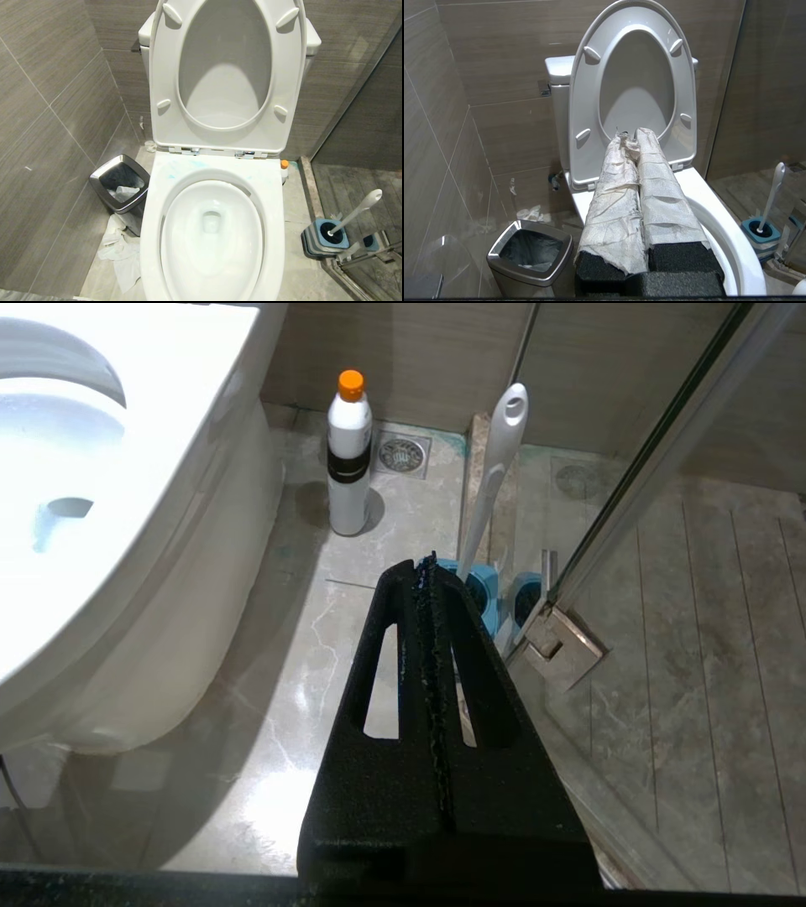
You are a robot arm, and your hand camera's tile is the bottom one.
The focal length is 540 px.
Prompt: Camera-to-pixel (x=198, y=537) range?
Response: Looks like 0.520 metres.

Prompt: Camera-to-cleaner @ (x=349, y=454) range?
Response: Looks like 0.689 metres.

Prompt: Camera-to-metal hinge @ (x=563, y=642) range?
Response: Looks like 0.457 metres.

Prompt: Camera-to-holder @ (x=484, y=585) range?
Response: Looks like 0.610 metres.

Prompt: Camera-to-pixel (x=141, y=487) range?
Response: Looks like 0.376 metres.

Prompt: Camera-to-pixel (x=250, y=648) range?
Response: Looks like 0.726 metres.

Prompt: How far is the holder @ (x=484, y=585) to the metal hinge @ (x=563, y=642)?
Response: Around 0.168 metres, point to point.

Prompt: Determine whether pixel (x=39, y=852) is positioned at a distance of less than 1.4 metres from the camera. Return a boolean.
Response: true

